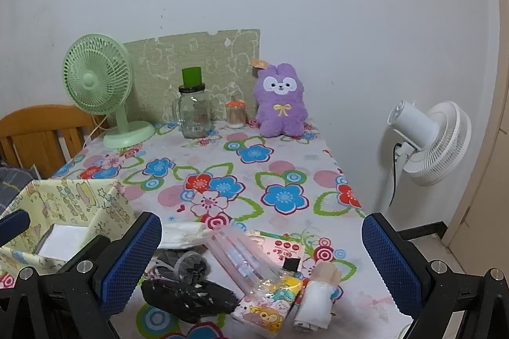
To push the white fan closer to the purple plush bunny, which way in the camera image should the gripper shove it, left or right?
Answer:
Left
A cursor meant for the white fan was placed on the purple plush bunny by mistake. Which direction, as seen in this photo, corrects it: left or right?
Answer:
Right
